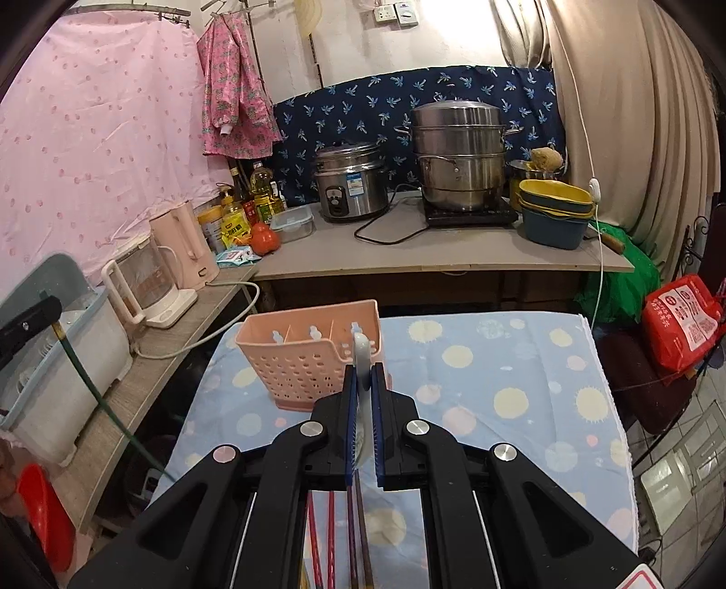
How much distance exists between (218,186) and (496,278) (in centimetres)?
110.6

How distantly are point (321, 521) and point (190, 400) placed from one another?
554mm

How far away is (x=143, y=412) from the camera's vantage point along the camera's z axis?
1.190 ft

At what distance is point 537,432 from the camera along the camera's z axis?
0.949 ft

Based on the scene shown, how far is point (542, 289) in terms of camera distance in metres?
0.718

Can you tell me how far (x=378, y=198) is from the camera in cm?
90.8

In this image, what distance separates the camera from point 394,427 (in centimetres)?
7.6

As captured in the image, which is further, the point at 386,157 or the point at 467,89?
the point at 386,157

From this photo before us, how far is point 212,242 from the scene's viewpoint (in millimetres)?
886

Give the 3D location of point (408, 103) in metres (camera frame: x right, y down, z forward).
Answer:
(0.165, -0.761, 0.860)

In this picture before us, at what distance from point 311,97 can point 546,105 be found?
914 millimetres

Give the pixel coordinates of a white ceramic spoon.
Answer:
(362,363)

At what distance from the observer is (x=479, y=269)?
60.4 centimetres

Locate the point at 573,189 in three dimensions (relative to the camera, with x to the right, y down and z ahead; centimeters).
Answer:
(60.0, -33.2, 59.2)

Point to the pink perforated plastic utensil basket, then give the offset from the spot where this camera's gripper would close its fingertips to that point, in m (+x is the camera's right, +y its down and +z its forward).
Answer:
[309,358], offset (-0.068, 0.029, 0.200)

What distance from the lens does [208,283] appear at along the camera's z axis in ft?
2.287

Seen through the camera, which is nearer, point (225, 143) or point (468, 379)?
point (468, 379)

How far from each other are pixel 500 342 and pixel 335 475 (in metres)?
0.445

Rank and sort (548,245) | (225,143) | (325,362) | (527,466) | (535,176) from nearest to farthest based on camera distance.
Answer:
1. (527,466)
2. (325,362)
3. (548,245)
4. (535,176)
5. (225,143)
